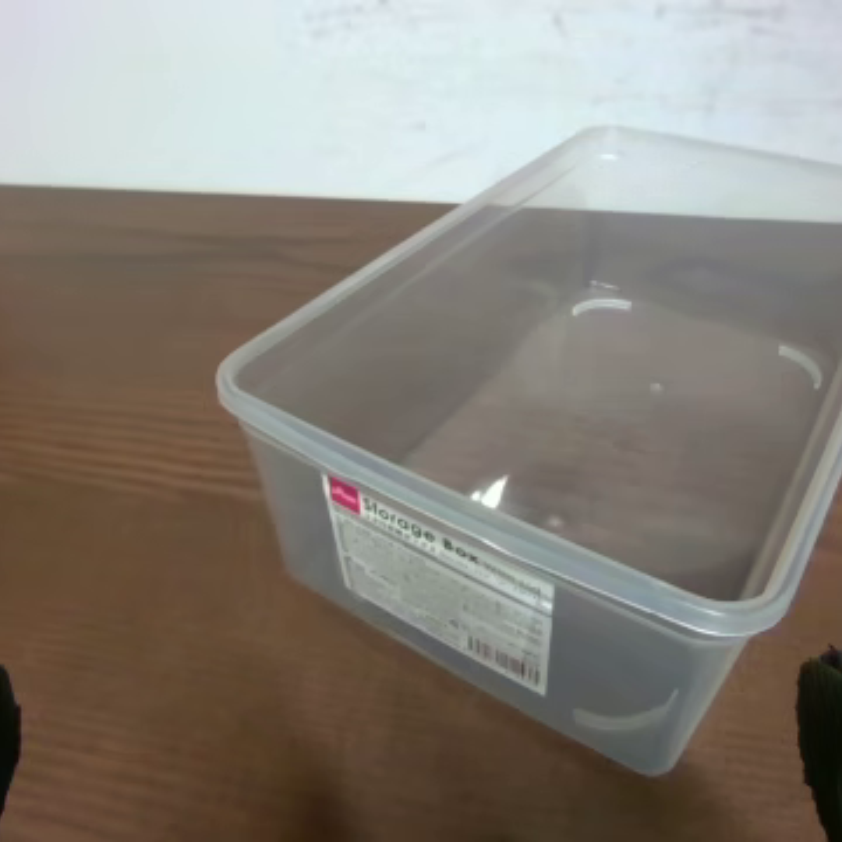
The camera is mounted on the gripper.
Does this frame include the container? Answer yes or no.

yes

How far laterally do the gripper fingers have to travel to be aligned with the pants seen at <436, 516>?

pants not visible

